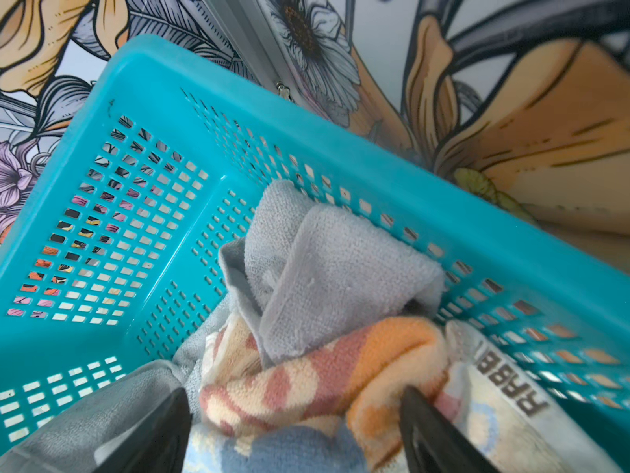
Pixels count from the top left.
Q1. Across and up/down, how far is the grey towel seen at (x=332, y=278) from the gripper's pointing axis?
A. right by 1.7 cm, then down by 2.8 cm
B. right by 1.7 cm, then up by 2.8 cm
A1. B

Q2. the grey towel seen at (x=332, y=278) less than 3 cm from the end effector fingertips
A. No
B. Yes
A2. A

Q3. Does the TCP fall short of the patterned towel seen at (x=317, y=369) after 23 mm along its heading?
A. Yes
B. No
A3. B

